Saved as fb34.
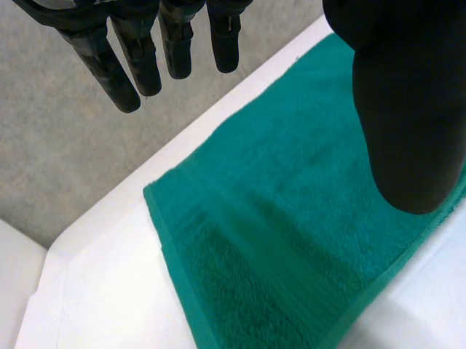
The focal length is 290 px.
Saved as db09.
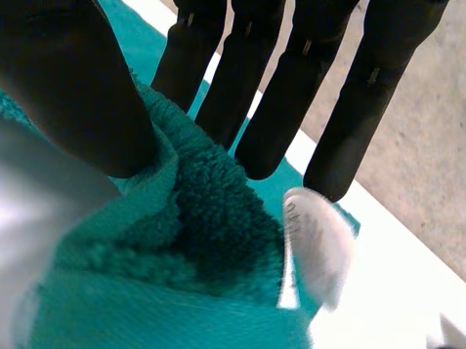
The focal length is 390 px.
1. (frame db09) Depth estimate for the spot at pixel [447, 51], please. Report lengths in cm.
about 48.3 cm
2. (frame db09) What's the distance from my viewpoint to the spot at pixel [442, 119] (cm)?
about 50.0 cm
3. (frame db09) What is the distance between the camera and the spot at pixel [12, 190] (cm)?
about 15.8 cm
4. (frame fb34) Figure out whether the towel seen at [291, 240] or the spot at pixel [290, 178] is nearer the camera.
the towel seen at [291, 240]
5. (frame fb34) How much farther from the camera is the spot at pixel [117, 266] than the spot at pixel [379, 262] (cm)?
about 17.5 cm
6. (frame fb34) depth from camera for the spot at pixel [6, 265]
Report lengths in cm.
about 45.1 cm
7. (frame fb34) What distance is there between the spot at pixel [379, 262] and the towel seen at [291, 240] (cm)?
about 6.6 cm
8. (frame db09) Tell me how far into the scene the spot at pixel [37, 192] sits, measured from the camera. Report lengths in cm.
about 16.5 cm
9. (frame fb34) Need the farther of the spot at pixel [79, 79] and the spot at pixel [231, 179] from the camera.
the spot at pixel [79, 79]
